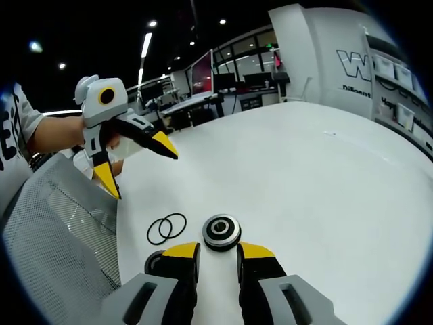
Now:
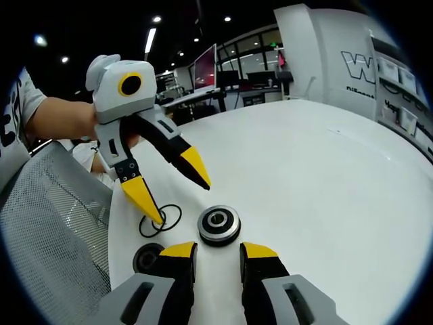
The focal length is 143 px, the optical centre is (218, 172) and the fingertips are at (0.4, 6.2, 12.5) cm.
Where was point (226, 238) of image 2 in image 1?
[228, 243]
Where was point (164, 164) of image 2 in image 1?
[165, 172]
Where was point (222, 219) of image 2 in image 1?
[224, 226]
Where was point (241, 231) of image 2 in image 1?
[241, 237]
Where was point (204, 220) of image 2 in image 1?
[208, 228]
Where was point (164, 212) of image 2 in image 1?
[169, 220]
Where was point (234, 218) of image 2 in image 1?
[235, 225]
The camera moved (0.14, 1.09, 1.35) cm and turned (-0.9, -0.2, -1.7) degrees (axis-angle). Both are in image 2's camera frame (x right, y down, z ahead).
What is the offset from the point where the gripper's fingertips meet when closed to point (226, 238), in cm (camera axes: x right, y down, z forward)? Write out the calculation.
Match in image 1: (228, 243)
Lens distortion: small
Without the rotation = (228, 243) rotated by (0.9, 0.2, 1.7) degrees = (226, 241)
Disparity in y = 241 - 238 = 3 px, too small to triangulate
Depth by eye ≈ 11.8 cm
Right of the camera ≈ 0.8 cm
Down from the camera ≈ 5.8 cm
Offset = (right, down, depth) - fingertips = (0.8, 5.8, 11.8) - (0.4, 6.2, 12.5) = (0.4, -0.4, -0.7) cm
Is that point where the fingertips would close? yes
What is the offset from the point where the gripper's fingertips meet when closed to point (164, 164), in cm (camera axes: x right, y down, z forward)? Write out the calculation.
Match in image 1: (165, 172)
Lens distortion: small
Without the rotation = (165, 172) rotated by (0.9, 0.2, 1.7) degrees = (166, 168)
Disparity in y = 168 - 164 = 4 px, too small to triangulate
Depth by eye ≈ 29.4 cm
Right of the camera ≈ -11.7 cm
Down from the camera ≈ -1.9 cm
Offset = (right, down, depth) - fingertips = (-11.7, -1.9, 29.4) - (0.4, 6.2, 12.5) = (-12.1, -8.1, 16.9) cm
Is that point where the fingertips would close? no
